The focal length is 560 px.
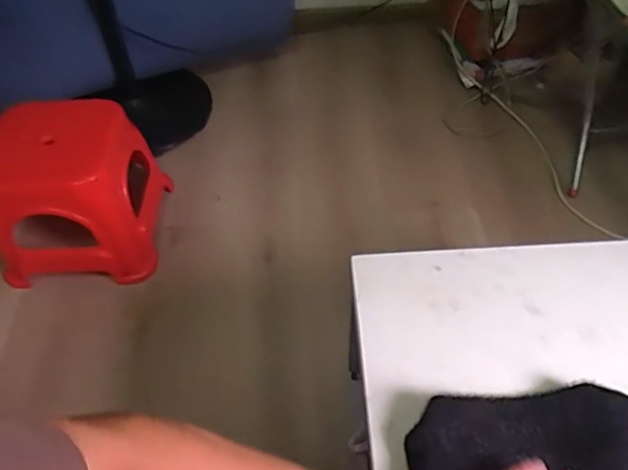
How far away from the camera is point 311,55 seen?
56.68 inches

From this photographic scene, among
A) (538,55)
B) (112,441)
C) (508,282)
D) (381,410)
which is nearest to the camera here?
(112,441)

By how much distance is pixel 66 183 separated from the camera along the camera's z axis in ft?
3.162

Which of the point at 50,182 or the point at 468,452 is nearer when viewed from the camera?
the point at 468,452

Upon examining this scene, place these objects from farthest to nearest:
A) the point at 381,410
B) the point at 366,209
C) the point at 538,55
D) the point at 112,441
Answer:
the point at 538,55, the point at 366,209, the point at 381,410, the point at 112,441

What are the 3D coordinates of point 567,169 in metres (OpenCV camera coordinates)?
(0.669, -0.175, 1.478)

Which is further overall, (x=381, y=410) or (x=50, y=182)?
(x=50, y=182)

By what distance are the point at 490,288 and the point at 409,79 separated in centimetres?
97.8

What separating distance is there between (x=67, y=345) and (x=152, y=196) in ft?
1.097

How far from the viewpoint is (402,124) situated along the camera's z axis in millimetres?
1406

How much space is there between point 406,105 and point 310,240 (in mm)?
500

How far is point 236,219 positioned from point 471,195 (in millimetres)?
584

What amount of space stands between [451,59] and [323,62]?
1.216 feet

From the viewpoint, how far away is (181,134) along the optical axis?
1.427 meters

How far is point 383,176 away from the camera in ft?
4.393

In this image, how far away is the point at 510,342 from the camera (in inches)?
23.18

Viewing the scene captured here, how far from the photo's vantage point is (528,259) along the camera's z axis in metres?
0.641

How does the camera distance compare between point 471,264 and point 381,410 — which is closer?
point 381,410

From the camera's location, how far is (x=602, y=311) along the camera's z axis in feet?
1.956

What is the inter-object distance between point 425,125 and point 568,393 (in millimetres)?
986

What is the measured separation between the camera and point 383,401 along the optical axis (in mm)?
555

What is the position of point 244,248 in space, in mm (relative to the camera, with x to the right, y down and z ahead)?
(-144, 27, 1170)

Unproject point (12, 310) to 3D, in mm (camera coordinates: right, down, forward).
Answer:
(-595, 148, 1112)
